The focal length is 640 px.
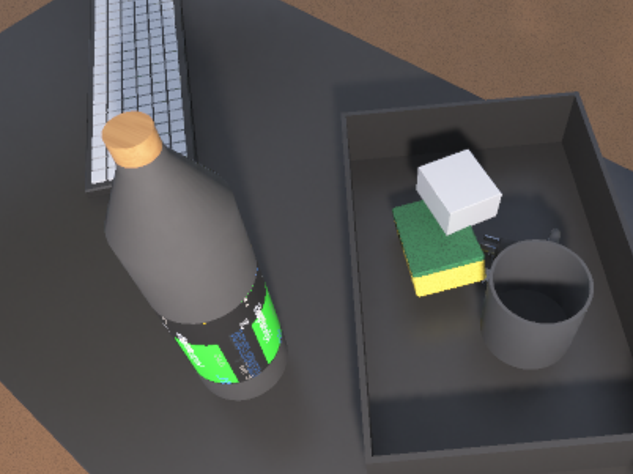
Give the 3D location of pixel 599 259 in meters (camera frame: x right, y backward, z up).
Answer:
(0.293, -0.643, -0.023)

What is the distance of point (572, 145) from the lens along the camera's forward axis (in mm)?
702

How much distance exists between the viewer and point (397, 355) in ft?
2.000

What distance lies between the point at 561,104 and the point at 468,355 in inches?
11.86

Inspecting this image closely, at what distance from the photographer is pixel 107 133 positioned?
1.249 feet

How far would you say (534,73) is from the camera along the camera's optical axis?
2.053m

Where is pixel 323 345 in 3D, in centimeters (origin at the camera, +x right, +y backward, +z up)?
(0.8, -62.8, -10.7)

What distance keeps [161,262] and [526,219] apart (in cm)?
42.2

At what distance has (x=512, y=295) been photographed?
0.627m

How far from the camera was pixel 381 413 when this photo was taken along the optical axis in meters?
0.578

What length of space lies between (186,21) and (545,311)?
0.657 meters

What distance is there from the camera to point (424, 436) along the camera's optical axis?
56.1 cm

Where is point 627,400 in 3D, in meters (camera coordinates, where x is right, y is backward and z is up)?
(0.281, -0.555, -0.148)

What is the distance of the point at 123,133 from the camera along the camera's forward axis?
0.379 metres

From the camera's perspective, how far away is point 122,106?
0.842 metres
